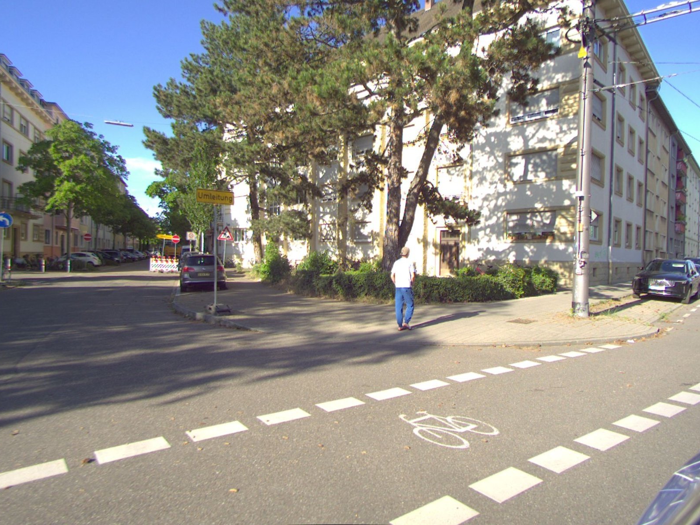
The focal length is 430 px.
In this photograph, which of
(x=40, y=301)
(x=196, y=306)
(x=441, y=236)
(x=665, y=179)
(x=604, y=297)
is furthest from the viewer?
(x=665, y=179)

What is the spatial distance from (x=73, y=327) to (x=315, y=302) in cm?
609

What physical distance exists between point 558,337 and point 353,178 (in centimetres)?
1179

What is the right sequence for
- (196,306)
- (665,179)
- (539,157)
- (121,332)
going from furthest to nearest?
(665,179) → (539,157) → (196,306) → (121,332)

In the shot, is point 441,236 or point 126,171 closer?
point 441,236

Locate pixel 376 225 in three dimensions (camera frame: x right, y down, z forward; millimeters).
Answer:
(1842, -2565, 30910)

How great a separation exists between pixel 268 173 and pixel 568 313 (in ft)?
61.1

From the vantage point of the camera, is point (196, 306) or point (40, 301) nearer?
point (196, 306)

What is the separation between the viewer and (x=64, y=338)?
23.8 ft

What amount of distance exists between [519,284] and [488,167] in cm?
1117

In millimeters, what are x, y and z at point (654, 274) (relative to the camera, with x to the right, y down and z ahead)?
(12388, 458, 18003)

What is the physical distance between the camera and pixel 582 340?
340 inches

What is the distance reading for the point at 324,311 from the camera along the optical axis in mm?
11286

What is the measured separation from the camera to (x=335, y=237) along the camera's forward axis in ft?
113

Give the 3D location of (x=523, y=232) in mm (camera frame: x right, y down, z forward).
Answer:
(9386, -1564, 23798)

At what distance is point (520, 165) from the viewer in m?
24.1

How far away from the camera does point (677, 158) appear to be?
44322 millimetres

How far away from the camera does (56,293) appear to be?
14629mm

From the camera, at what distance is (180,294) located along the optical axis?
1473 cm

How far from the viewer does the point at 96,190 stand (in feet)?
112

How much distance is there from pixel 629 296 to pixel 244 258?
32738 mm

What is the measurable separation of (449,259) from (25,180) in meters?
39.2

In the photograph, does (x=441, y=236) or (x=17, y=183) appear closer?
(x=441, y=236)
